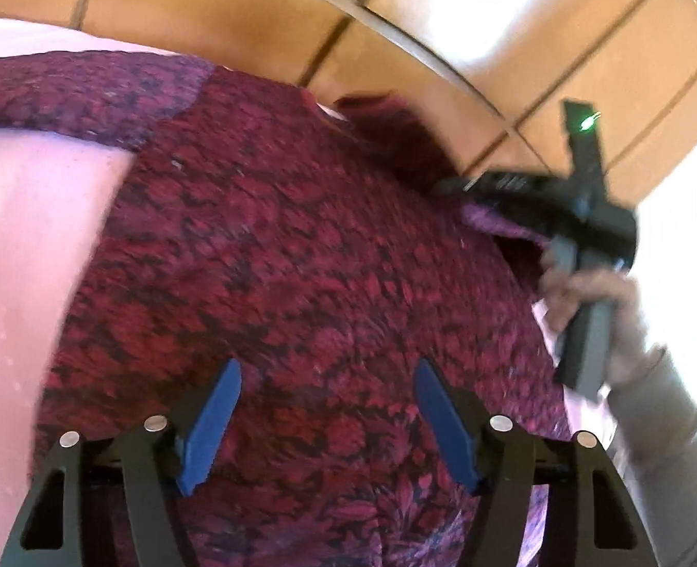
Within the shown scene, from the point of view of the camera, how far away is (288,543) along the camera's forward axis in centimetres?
8.2

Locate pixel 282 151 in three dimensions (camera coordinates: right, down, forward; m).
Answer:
(-0.048, -0.098, 0.218)

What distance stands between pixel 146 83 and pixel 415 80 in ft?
1.363

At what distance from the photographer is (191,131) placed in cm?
17.2

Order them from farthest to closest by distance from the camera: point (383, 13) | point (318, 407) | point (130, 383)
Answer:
1. point (383, 13)
2. point (318, 407)
3. point (130, 383)

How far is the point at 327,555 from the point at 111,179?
20.9 cm

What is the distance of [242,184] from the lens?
0.173 meters

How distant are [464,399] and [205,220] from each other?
0.446 ft

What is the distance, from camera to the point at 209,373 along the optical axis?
0.109 meters

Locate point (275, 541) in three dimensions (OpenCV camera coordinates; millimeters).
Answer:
(-24, 90, 80)

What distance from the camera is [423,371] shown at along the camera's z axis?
0.106m

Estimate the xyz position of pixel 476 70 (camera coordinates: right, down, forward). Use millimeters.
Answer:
(225, -361, 419)

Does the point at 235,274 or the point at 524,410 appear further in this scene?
the point at 524,410

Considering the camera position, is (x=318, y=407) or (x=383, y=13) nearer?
(x=318, y=407)

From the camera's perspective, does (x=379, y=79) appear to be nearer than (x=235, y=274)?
No

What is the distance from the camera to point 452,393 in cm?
8.8

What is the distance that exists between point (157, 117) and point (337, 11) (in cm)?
33.6

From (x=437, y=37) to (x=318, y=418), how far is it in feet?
1.717

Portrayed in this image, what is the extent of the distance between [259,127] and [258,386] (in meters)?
0.198

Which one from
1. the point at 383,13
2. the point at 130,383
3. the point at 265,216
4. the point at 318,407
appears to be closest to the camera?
the point at 130,383

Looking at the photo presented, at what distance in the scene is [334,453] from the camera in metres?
0.115

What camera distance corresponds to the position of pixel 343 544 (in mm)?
90

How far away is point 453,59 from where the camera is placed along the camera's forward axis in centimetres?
40.0
